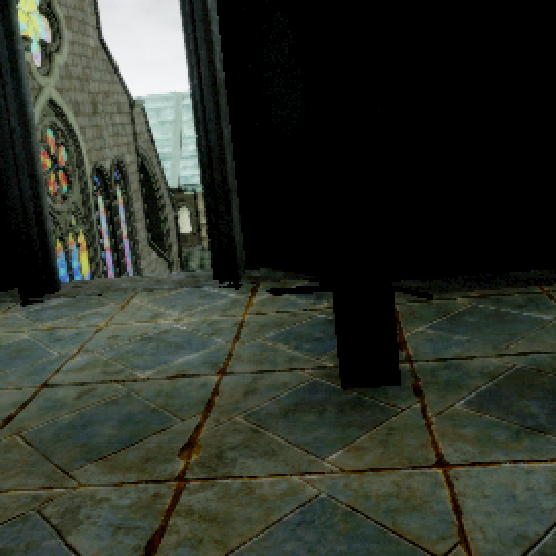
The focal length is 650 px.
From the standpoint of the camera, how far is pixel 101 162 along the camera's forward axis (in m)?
24.1

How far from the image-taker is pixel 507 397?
141 inches

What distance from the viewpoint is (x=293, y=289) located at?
19.3ft

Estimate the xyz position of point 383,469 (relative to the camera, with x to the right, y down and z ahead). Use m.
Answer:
(0.48, 0.85, 3.07)

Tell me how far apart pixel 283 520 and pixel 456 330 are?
90.5 inches

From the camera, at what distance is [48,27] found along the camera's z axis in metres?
21.1

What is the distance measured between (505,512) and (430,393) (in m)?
1.09

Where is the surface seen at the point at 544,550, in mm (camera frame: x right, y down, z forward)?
(961, 965, 2454)

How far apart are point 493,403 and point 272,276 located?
3107 mm

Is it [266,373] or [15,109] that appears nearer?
[266,373]

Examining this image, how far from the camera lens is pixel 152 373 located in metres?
4.46

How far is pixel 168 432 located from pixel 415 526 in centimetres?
149

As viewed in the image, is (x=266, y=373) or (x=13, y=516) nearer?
(x=13, y=516)

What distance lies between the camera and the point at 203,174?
6.16 m

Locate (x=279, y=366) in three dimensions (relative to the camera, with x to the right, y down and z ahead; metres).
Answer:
(0.01, 0.56, 4.33)

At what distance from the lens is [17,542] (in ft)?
9.34

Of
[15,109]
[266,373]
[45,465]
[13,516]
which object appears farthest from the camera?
[15,109]

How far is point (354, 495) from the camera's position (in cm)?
290

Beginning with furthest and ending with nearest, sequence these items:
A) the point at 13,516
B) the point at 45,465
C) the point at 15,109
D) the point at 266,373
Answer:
the point at 15,109 > the point at 266,373 > the point at 45,465 > the point at 13,516

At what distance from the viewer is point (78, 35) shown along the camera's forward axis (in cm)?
2289

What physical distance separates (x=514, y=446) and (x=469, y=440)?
20 cm

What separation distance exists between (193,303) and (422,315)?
6.83 ft
